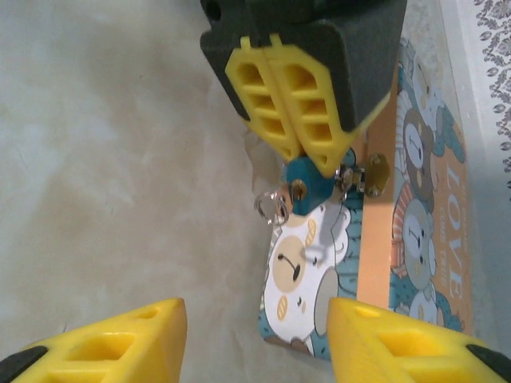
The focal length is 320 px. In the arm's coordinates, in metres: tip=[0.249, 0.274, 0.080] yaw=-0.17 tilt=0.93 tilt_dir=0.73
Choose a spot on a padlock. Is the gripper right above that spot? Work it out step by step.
Padlock: at (307, 183)
Going straight down, the gripper lands at: (159, 297)
Error right in the image ≈ 0.032 m
Error up in the image ≈ 0.047 m
Image right, in the arm's axes = (cos(yaw), sin(yaw)) = (cos(-0.17), sin(-0.17)) = (0.986, -0.169)
Image up, in the arm's axes = (-sin(yaw), cos(yaw)) = (0.169, 0.986)
Move = error right · image right + error up · image up = 0.032 · (0.986, -0.169) + 0.047 · (0.169, 0.986) = (0.039, 0.041) m
Target = tip + move = (0.249, 0.274) + (0.039, 0.041) = (0.288, 0.315) m
Length of the move = √(0.039² + 0.041²) = 0.057 m
Lined up (within 0.02 m)? 0.057 ≥ 0.02, so no
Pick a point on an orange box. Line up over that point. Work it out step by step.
Orange box: at (423, 240)
Going straight down, the gripper lands at: (159, 297)
Error right in the image ≈ 0.101 m
Error up in the image ≈ 0.025 m
Image right, in the arm's axes = (cos(yaw), sin(yaw)) = (cos(-0.17), sin(-0.17)) = (0.986, -0.169)
Image up, in the arm's axes = (-sin(yaw), cos(yaw)) = (0.169, 0.986)
Move = error right · image right + error up · image up = 0.101 · (0.986, -0.169) + 0.025 · (0.169, 0.986) = (0.104, 0.008) m
Target = tip + move = (0.249, 0.274) + (0.104, 0.008) = (0.353, 0.282) m
Length of the move = √(0.104² + 0.008²) = 0.104 m
Lined up before moving (within 0.02 m)? 0.104 ≥ 0.02, so no
